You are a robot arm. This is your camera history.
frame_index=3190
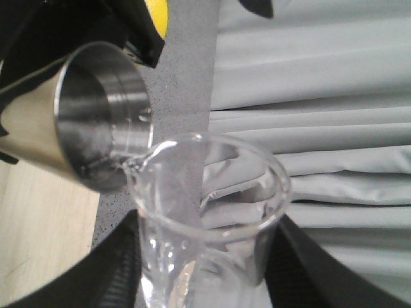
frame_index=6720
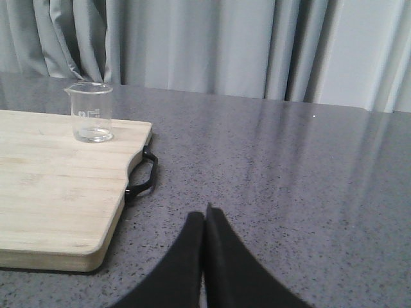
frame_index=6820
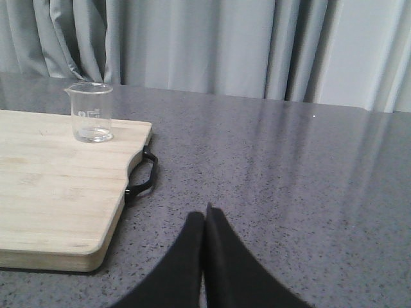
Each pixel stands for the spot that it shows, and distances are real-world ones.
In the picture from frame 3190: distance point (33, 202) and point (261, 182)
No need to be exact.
Around 174 millimetres.
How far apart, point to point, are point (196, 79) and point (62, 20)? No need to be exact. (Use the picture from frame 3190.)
Around 473 millimetres.
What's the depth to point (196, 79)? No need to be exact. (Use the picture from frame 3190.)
Around 589 millimetres.
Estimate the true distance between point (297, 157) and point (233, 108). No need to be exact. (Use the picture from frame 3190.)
Around 178 millimetres.
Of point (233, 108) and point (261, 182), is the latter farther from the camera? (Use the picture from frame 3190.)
Nope.
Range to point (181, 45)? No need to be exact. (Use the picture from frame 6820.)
Around 716 millimetres.
